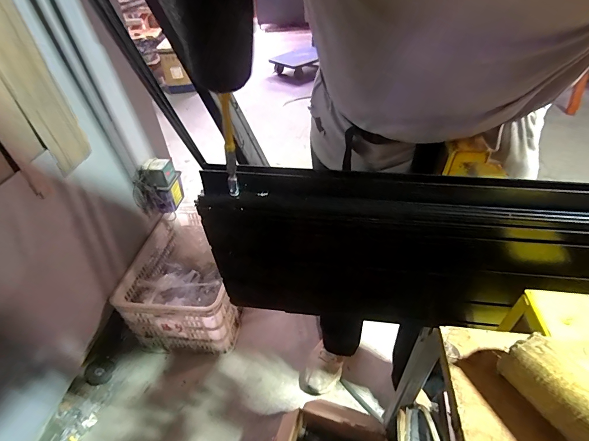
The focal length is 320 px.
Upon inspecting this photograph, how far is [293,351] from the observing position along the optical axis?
116.9 centimetres

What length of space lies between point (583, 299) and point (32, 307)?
4.649ft

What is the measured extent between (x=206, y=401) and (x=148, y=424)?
187 mm

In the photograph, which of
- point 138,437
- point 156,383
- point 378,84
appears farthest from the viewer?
point 156,383

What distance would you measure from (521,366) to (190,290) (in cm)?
121.0

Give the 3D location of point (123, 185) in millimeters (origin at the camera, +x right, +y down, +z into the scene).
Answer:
(-598, -122, 1134)

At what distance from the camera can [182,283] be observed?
1237 millimetres

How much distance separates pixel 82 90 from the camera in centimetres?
93.6

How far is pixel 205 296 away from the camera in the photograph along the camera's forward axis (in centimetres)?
126.3

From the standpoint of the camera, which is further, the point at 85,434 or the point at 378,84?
the point at 85,434

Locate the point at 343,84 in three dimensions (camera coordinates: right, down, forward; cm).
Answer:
(5.6, -15.5, 36.9)

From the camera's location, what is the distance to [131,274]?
1127 mm

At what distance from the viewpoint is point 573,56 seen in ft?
0.917

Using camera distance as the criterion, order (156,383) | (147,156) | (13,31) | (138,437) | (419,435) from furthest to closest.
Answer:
1. (147,156)
2. (156,383)
3. (138,437)
4. (13,31)
5. (419,435)

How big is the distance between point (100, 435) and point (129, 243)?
23.93 inches

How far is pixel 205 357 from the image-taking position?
116.1 centimetres

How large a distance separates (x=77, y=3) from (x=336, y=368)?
1.314m

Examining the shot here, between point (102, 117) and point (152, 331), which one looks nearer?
point (102, 117)

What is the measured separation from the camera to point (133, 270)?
1.138 meters

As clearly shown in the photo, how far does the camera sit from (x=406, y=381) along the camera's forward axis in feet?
1.995

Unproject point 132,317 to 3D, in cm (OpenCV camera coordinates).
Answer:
(-53.2, 32.0, 106.6)

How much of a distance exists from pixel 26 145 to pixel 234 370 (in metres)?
0.889

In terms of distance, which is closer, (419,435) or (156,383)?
(419,435)
